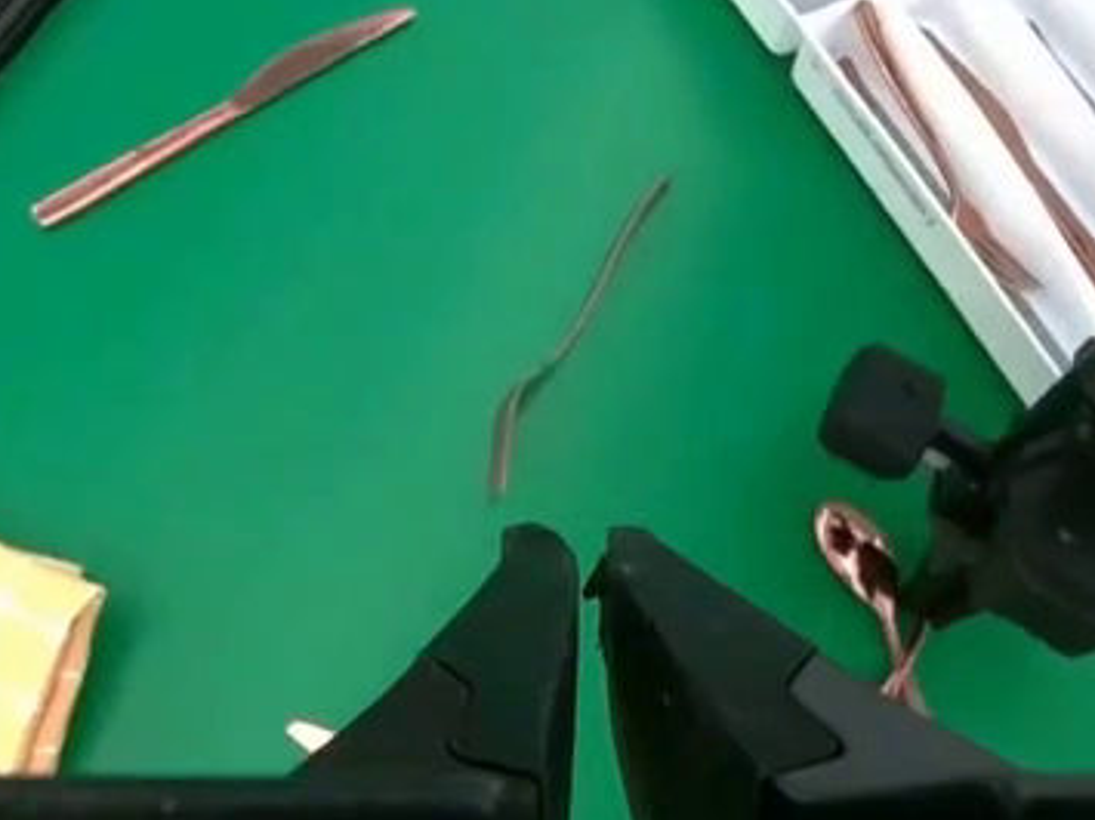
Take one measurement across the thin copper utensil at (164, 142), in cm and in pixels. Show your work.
True span ≈ 22.3 cm
Edge pixels: (34, 218), (394, 9)
Span in pixels = √((394 - 34)² + (218 - 9)²) = 416 px
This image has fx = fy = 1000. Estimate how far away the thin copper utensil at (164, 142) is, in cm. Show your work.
Distance = focal length · true span / span in pixels = 1000 · 22.3 / 416 = 53.6 cm
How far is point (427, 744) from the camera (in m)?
0.061
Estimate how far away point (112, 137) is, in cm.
51.3
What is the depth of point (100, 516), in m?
0.447
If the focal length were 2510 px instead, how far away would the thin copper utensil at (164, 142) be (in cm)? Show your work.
Distance = focal length · true span / span in pixels = 2510 · 22.3 / 416 = 134.6 cm
